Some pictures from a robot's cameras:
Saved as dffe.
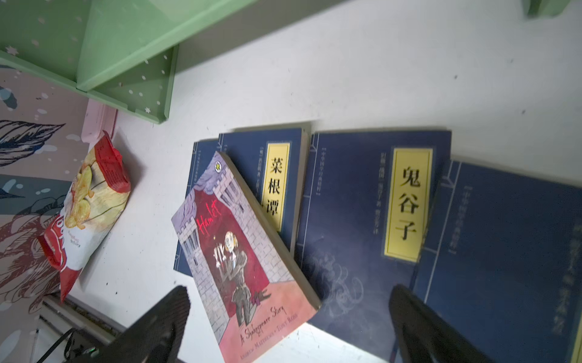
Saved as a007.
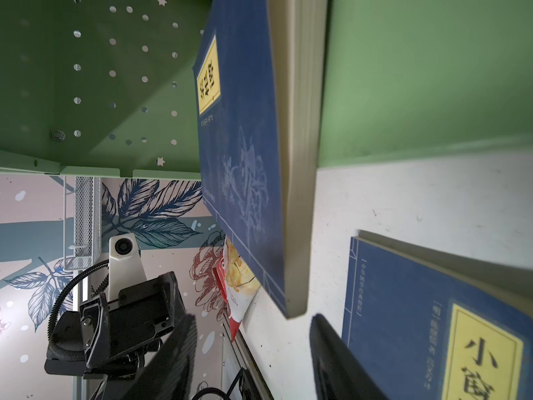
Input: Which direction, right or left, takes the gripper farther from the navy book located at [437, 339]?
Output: left
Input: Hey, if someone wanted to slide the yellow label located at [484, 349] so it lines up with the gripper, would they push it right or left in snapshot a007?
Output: left
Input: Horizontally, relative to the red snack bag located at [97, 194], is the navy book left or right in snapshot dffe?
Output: right
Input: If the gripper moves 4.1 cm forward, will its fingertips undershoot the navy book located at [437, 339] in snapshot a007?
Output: No.
